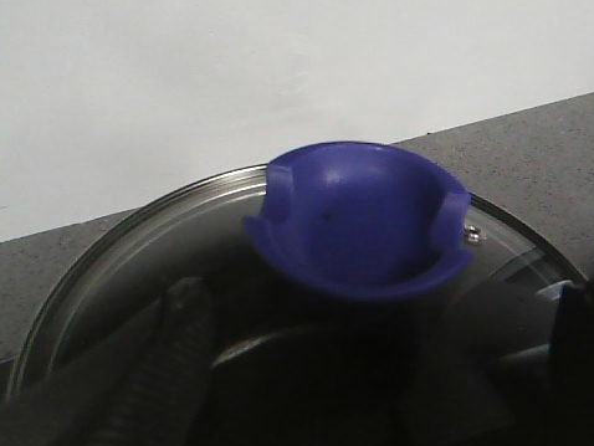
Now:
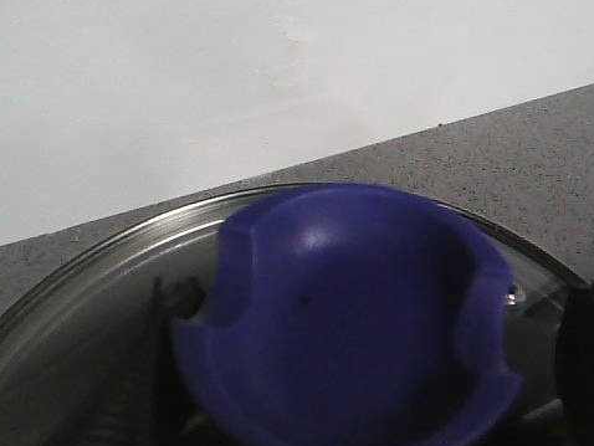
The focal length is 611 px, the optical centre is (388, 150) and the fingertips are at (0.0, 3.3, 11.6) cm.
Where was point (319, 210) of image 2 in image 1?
[336, 159]
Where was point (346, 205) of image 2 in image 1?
[354, 156]
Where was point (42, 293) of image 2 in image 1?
[110, 240]
